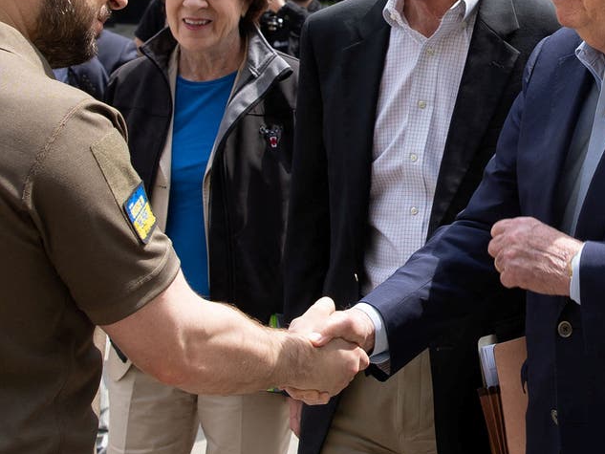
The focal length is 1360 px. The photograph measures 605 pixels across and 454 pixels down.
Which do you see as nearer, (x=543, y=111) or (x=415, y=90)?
(x=543, y=111)

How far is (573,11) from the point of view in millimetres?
2674

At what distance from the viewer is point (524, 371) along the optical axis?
298cm

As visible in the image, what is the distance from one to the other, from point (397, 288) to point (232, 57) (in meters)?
1.41

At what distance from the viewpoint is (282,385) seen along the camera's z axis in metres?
2.71

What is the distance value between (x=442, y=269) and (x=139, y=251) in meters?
1.09

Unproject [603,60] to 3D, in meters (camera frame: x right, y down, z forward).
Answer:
(0.61, -0.34, 2.76)

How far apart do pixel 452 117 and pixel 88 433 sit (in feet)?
4.80

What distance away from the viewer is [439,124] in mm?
3408

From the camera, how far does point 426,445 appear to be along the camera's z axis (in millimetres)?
3300

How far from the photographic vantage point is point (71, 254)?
6.89 ft

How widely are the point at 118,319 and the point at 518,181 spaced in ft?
3.52

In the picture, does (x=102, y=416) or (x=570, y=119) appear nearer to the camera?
(x=570, y=119)

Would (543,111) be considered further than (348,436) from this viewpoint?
No

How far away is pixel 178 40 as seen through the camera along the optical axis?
4.19 meters

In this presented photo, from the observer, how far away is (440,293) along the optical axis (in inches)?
121

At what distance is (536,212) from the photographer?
2758mm

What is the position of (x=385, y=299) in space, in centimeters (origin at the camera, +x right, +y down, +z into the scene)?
(19, 16, 308)

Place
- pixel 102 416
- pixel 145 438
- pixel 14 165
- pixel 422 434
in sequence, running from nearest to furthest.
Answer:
pixel 14 165 < pixel 422 434 < pixel 145 438 < pixel 102 416

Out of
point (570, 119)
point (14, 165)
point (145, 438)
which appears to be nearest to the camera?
point (14, 165)

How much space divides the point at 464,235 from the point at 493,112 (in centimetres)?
42

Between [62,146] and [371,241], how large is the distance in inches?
59.1

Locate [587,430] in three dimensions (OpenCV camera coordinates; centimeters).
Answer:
(54, 38, 258)
